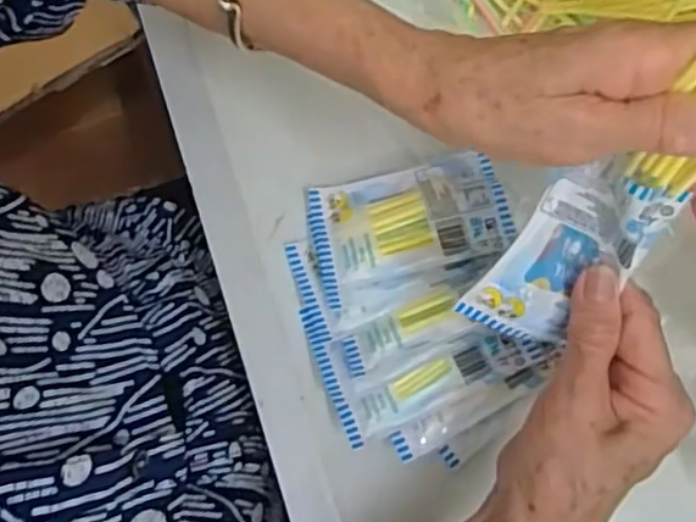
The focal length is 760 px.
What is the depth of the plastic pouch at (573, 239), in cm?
31.8
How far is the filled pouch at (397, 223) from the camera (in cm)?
41.4
